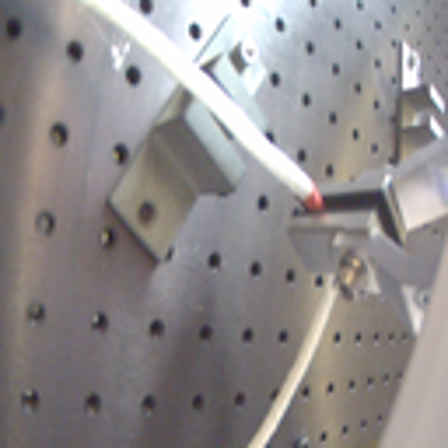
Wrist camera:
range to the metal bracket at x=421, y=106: 26.8 cm
